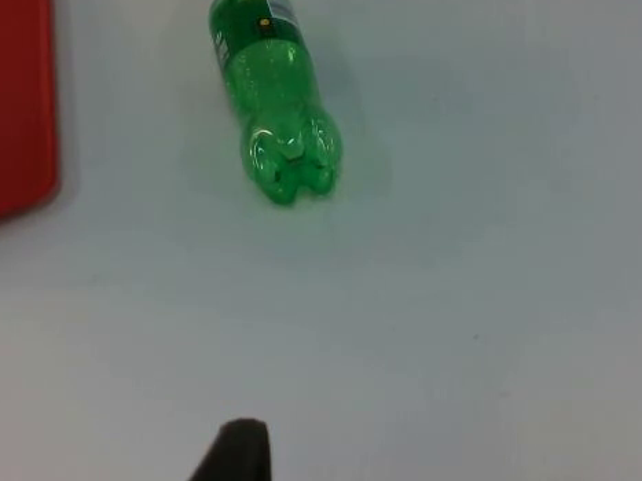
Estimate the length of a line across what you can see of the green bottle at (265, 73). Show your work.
Actual size ≈ 5.7 cm
Edges: (226, 83), (312, 62)
Size in the image = √((312 - 226)² + (83 - 62)²) = 89 px
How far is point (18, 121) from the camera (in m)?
0.583
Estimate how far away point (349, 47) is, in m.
0.619
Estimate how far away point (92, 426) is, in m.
0.426
